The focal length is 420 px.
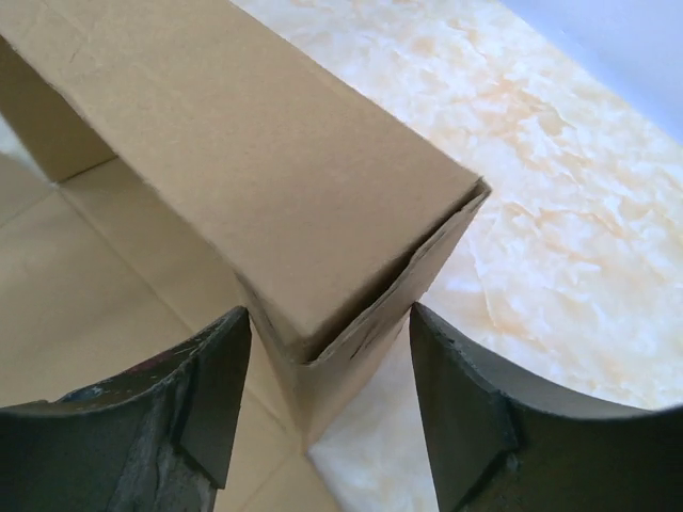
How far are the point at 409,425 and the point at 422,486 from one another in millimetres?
33

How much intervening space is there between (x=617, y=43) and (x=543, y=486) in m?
0.451

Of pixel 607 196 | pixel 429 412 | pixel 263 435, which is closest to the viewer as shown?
pixel 429 412

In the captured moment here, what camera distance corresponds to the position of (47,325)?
0.855ft

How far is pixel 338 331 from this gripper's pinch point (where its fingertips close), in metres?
0.038

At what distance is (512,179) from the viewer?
0.332 m

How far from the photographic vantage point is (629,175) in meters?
0.340

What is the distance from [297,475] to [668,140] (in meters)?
0.402

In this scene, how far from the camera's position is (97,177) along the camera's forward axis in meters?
0.312

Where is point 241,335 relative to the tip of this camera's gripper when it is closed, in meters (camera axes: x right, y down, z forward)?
(-0.029, 0.005, -0.012)

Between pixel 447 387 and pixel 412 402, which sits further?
pixel 412 402

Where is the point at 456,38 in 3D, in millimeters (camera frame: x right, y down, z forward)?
(112, -215, 403)

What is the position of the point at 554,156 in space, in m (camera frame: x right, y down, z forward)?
(0.177, -0.086, 0.345)

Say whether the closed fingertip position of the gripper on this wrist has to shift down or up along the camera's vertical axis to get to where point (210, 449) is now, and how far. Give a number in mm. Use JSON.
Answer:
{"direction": "down", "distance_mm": 27}

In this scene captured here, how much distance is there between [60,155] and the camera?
283mm

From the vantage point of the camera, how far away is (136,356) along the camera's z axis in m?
0.255

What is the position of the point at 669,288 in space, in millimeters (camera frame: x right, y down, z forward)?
(236, 21, 296)

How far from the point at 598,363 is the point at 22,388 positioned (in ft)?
1.169

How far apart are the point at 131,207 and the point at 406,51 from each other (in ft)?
0.918

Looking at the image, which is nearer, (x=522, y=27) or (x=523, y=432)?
(x=523, y=432)

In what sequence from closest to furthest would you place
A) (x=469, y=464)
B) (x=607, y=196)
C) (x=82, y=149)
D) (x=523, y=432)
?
(x=523, y=432) < (x=469, y=464) < (x=82, y=149) < (x=607, y=196)

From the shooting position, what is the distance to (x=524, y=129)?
356mm

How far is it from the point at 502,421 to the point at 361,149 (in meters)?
0.089

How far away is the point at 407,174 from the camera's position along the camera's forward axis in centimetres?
12.8

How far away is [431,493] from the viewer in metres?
0.232

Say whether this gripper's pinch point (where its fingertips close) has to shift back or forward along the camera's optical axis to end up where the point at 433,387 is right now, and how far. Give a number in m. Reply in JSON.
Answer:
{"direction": "back", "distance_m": 0.030}

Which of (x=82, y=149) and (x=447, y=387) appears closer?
(x=447, y=387)
